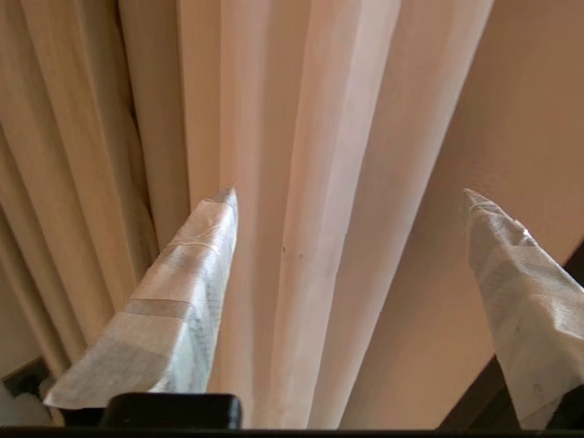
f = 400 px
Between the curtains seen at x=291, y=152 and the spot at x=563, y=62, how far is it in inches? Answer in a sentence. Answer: The distance of the spot at x=563, y=62 from the curtains seen at x=291, y=152 is about 7.8 inches.
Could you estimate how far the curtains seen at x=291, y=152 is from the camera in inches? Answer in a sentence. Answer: Measured from the camera, the curtains seen at x=291, y=152 is 11.7 inches away.
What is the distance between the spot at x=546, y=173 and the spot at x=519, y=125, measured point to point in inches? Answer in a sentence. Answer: The Euclidean distance from the spot at x=546, y=173 to the spot at x=519, y=125 measures 1.7 inches.
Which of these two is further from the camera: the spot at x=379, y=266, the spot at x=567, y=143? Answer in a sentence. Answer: Of the two, the spot at x=379, y=266 and the spot at x=567, y=143, the farther is the spot at x=379, y=266.
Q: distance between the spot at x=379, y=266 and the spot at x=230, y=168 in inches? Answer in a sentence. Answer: The straight-line distance between the spot at x=379, y=266 and the spot at x=230, y=168 is 6.2 inches.
